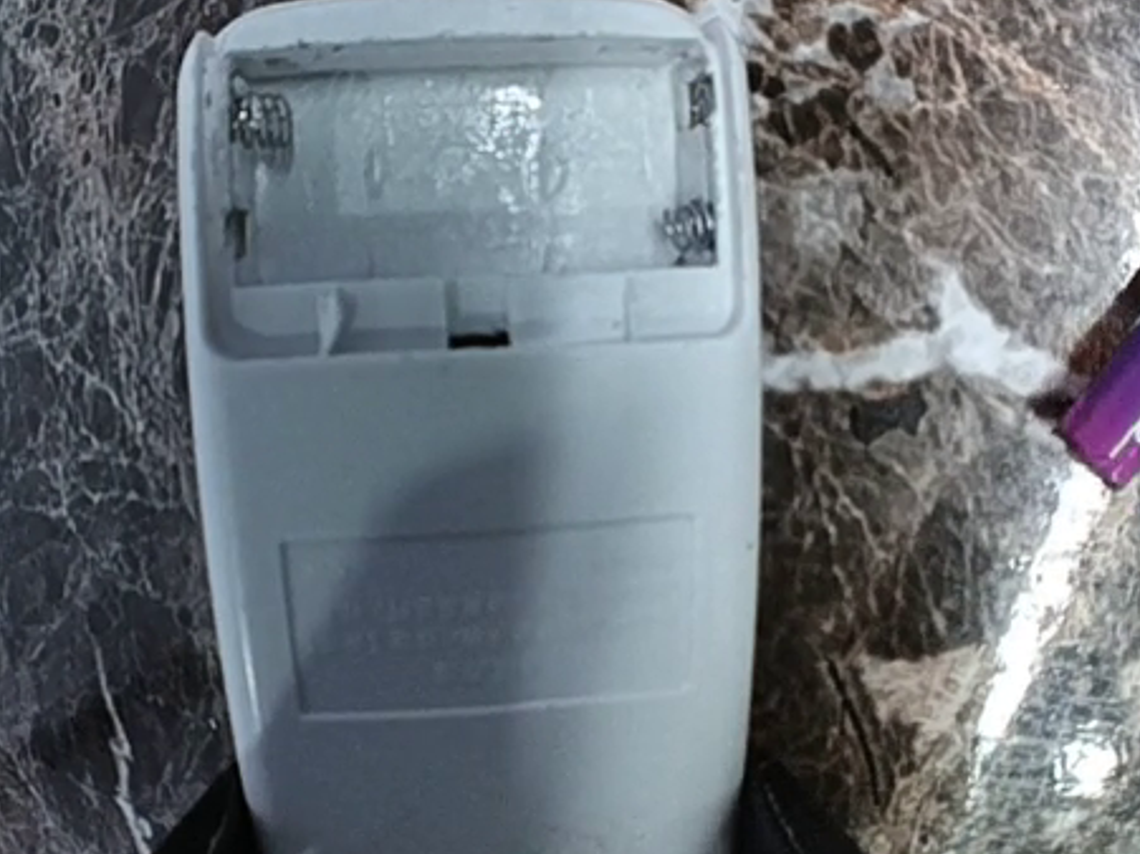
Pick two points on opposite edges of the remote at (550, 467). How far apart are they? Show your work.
Physical size: about 5.2 cm
Endpoints: (198, 467), (759, 467)
Size in pixels = 759 - 198 = 561 px
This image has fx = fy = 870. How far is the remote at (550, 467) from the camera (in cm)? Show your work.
Depth = focal length * physical size / size in pixels = 870 * 5.2 / 561 = 8.1 cm
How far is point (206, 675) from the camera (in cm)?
12.2
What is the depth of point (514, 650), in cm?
7.8
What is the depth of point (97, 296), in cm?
12.2
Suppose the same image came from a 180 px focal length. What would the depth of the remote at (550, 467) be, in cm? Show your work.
Depth = focal length * physical size / size in pixels = 180 * 5.2 / 561 = 1.7 cm
